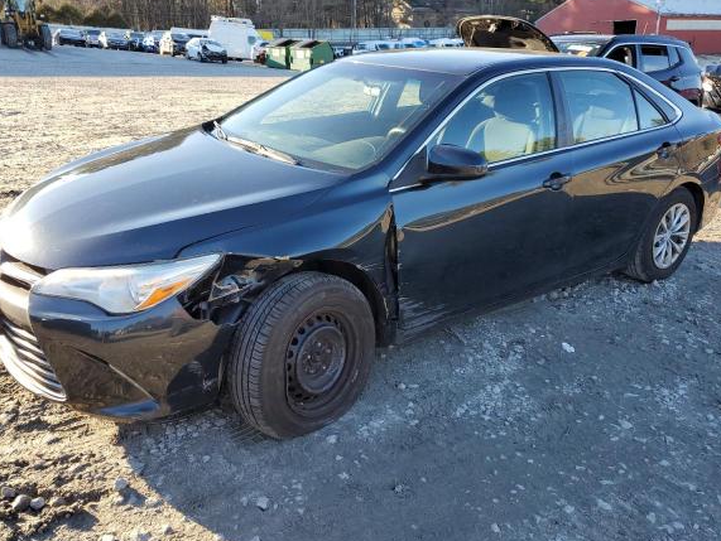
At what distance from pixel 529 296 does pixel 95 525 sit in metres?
2.62

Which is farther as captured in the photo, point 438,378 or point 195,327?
point 438,378

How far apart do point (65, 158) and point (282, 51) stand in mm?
28104

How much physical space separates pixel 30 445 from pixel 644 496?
266 cm

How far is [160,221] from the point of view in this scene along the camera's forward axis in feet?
8.83

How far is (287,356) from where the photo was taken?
2.81 metres

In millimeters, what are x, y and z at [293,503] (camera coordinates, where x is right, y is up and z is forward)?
(-271, -946, 2644)

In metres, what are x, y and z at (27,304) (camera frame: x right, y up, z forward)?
(-1.32, -0.13, 2.58)

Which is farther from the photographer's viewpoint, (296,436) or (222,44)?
(222,44)

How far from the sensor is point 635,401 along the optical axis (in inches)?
136

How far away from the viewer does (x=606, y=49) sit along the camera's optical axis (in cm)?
947

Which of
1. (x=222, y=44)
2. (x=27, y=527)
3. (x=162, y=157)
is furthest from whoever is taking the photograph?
(x=222, y=44)

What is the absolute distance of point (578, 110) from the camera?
400 centimetres

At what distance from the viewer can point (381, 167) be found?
312 cm

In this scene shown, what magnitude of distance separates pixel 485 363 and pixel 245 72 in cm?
2855

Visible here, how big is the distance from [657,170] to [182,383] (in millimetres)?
3528

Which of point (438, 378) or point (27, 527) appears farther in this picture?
point (438, 378)

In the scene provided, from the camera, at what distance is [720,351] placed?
4.03m

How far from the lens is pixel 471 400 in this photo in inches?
134

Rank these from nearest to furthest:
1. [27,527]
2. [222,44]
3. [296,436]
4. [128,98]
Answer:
[27,527]
[296,436]
[128,98]
[222,44]

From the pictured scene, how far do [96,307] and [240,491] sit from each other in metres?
0.95

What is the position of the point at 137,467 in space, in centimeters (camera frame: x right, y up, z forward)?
(-95, -84, 279)

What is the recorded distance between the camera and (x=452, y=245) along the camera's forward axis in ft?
11.0
